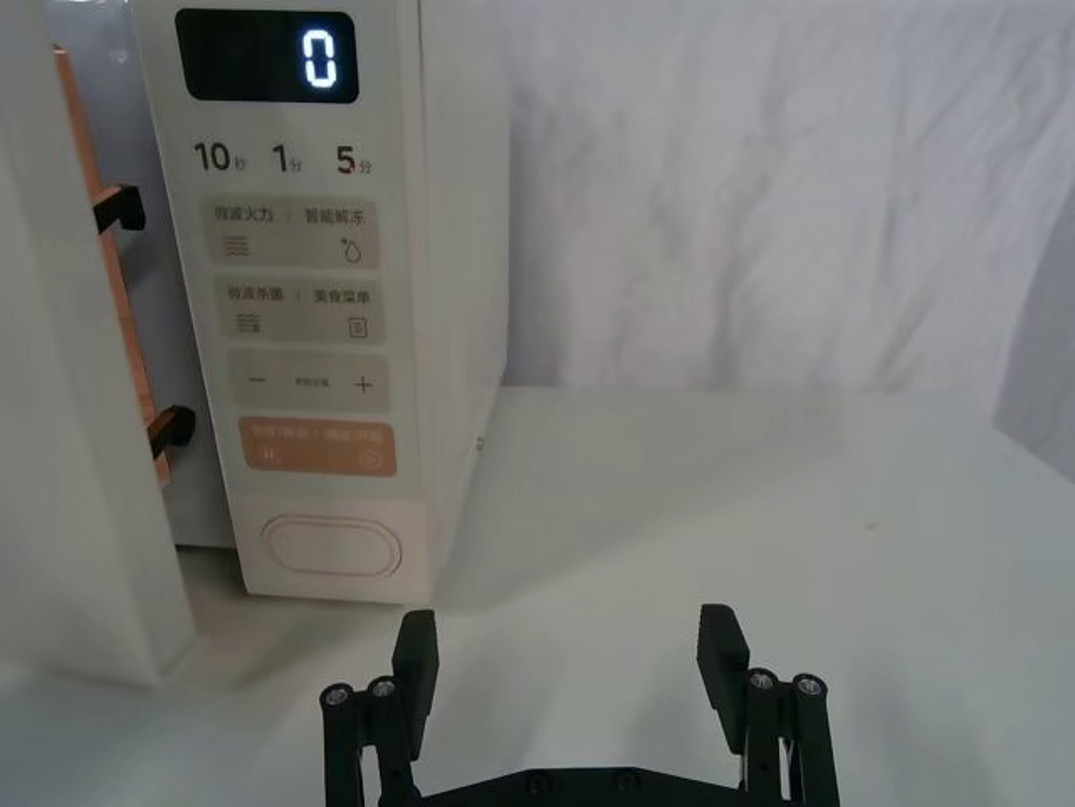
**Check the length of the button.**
5.5 cm.

